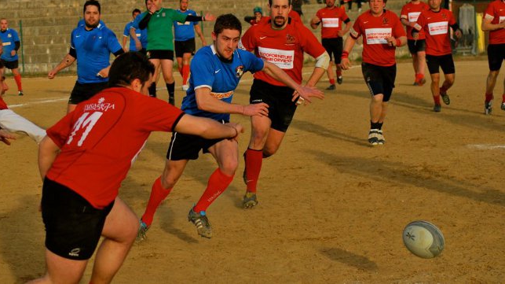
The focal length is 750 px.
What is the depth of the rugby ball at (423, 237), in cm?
572.3
